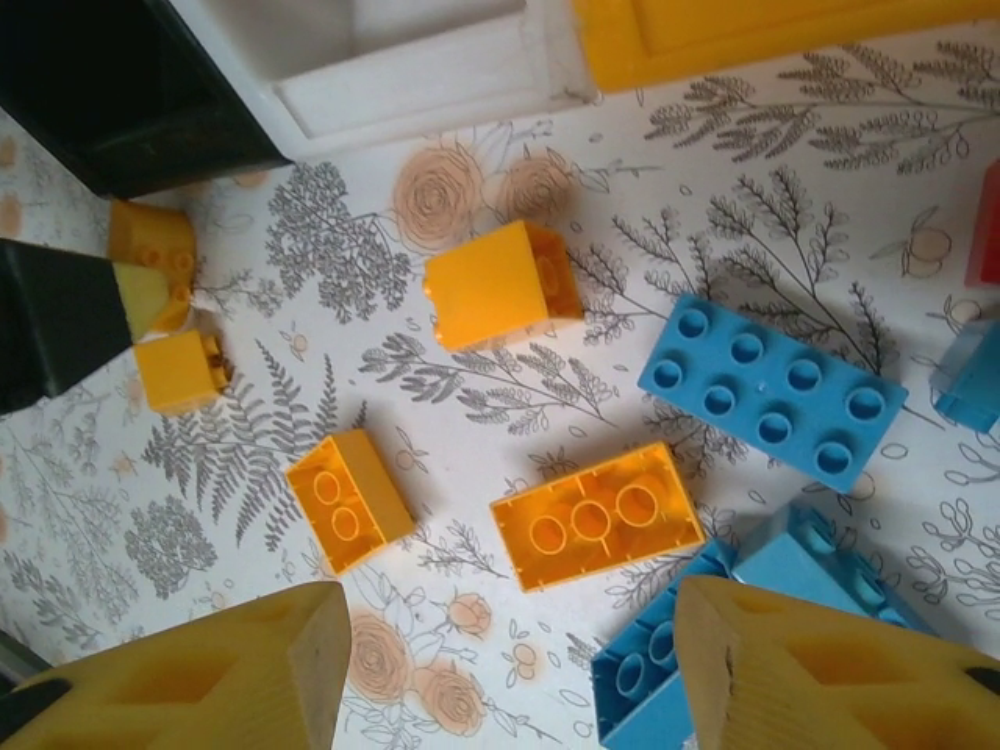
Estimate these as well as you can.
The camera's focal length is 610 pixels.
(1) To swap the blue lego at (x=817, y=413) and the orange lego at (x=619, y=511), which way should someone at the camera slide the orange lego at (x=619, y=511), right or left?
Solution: right
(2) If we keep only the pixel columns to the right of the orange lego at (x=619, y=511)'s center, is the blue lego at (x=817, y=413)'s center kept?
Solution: yes
